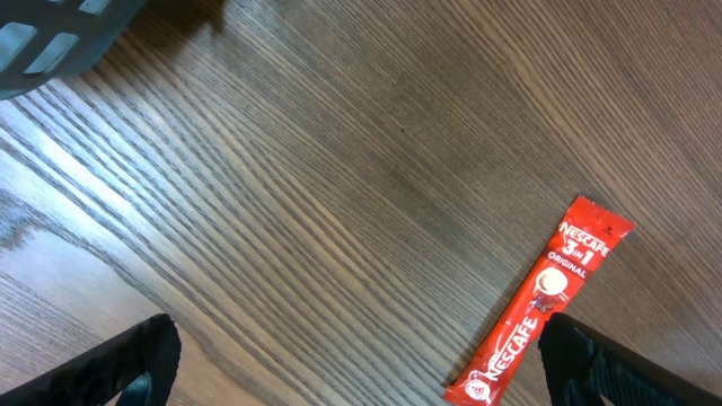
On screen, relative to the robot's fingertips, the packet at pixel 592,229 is higher.
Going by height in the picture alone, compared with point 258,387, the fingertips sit higher.
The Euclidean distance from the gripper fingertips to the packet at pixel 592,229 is 18.4cm.
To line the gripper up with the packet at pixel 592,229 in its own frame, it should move 13.7cm to the right and 3.7cm down.
